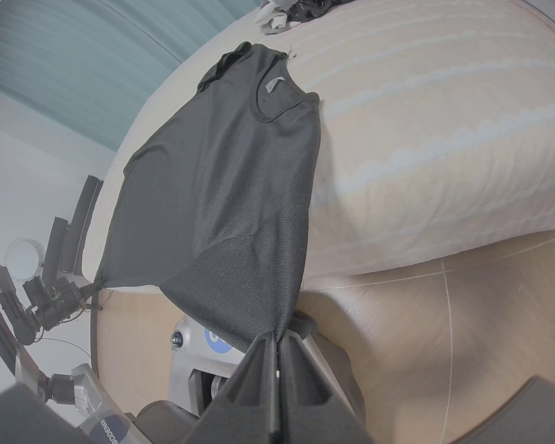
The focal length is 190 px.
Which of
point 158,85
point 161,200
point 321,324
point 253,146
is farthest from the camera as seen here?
point 158,85

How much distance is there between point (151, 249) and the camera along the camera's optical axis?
25.5 centimetres

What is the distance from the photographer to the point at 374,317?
42.1 cm

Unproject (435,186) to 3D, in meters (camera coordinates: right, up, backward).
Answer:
(0.123, 0.030, -0.120)

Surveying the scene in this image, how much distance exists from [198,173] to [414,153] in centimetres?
23.9

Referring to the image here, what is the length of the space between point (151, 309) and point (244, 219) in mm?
1195

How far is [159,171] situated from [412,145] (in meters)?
0.399

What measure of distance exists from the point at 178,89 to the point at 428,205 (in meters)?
0.849

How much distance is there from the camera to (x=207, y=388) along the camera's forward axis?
0.357m

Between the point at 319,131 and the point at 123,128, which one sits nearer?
the point at 319,131

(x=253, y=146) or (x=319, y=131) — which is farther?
(x=253, y=146)

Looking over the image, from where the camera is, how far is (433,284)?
1.230 feet

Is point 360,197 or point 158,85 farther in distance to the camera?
point 158,85

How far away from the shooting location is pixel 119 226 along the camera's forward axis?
384 mm

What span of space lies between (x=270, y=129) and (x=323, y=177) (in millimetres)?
82

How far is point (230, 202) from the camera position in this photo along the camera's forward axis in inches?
7.04

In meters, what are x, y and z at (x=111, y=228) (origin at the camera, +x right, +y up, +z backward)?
(-0.479, -0.009, -0.424)

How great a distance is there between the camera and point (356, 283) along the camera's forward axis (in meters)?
0.478

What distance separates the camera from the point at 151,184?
0.333 meters

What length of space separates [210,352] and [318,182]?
0.402 m

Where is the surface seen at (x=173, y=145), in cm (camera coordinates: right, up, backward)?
(-20.4, 15.3, -32.6)

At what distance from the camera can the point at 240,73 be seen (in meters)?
0.279

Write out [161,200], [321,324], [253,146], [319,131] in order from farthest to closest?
[321,324] > [161,200] > [253,146] > [319,131]
